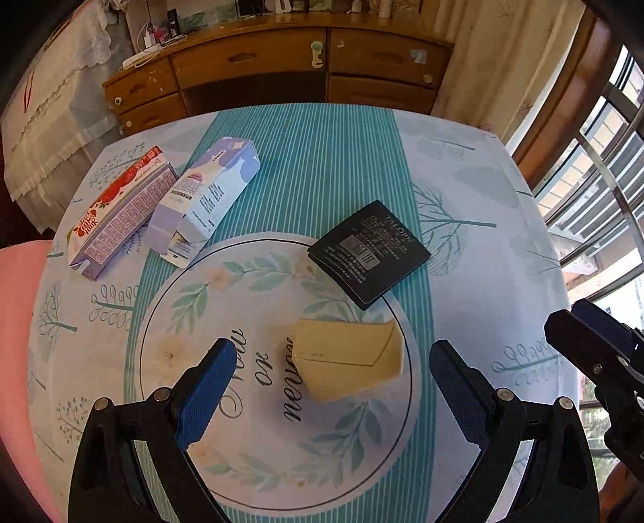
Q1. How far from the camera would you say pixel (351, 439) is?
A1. approx. 13.5 cm

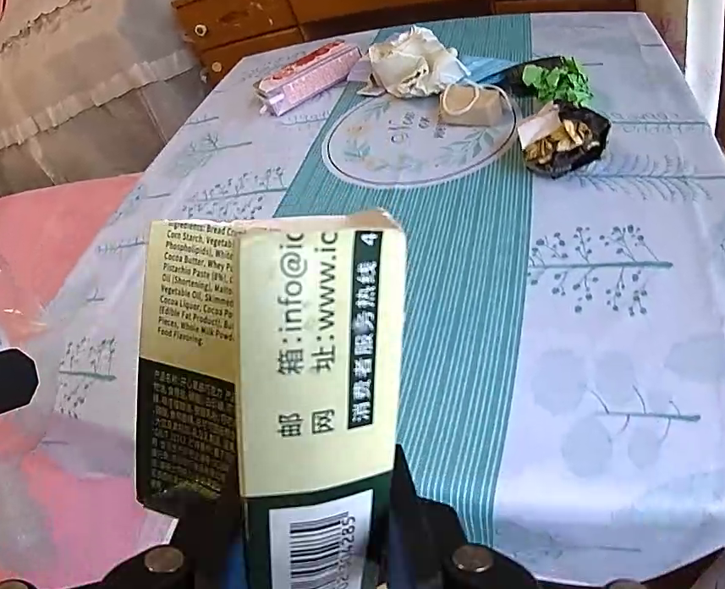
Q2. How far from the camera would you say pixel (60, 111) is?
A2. approx. 150.2 cm

